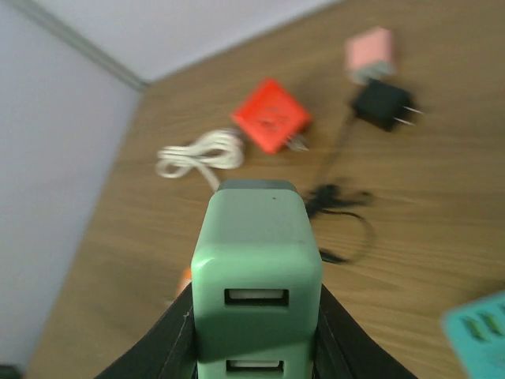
Prompt: If you spun the picture half a turn, which of the plug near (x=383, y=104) or the green adapter would sit lower in the frame?
Response: the plug

Prompt: Sweeping your eyes across the image from right to left, which do you reach first, the green adapter or the plug?
Response: the plug

Prompt: If the image were spun half a turn in its own plane, would the green adapter lie to the right or left of the plug?
Response: right

Prompt: Dragging both straight at the camera, does the green adapter reach it after the plug?
Response: no

